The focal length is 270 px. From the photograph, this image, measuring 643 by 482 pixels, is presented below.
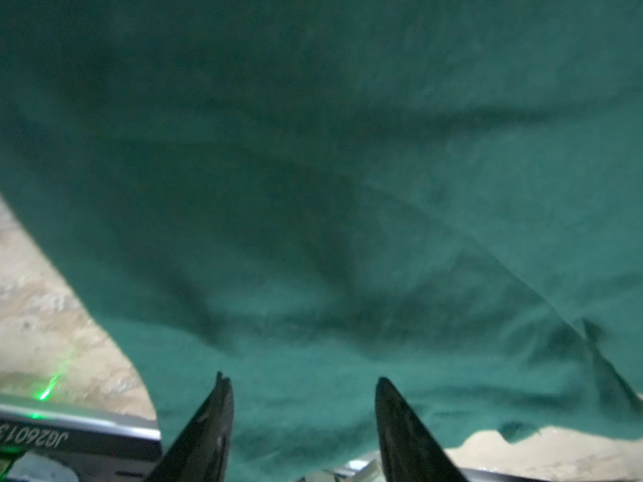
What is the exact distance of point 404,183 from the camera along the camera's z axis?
7.9 centimetres

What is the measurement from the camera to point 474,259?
99 mm

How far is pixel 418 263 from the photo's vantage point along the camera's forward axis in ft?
0.31

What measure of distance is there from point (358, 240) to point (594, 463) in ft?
1.00

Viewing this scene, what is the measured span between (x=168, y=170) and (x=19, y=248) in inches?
2.12

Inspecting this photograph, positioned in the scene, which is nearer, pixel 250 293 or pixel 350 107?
pixel 350 107

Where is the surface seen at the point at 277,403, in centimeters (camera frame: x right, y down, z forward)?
(-2.1, 7.1, 12.8)

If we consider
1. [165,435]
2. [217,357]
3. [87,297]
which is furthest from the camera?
[165,435]

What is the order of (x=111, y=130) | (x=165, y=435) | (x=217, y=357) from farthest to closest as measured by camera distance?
(x=165, y=435) > (x=217, y=357) > (x=111, y=130)

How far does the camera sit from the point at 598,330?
0.13 m

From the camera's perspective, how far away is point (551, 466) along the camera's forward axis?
0.23 m

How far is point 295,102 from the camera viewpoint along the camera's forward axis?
2.53 inches

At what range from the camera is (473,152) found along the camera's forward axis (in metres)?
0.08

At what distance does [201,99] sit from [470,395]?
168 millimetres

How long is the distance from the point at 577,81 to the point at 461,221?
0.132ft

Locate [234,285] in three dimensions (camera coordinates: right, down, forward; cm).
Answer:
(-3.0, 1.4, 9.0)

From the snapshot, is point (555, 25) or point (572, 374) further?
point (572, 374)

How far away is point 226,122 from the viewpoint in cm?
6.5

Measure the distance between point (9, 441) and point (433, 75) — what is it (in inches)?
8.74

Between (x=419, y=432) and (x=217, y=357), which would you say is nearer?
(x=419, y=432)

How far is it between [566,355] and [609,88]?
0.11 metres

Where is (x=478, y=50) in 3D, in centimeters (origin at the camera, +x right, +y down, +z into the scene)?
(3.5, -4.0, 6.3)

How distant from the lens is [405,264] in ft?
0.31
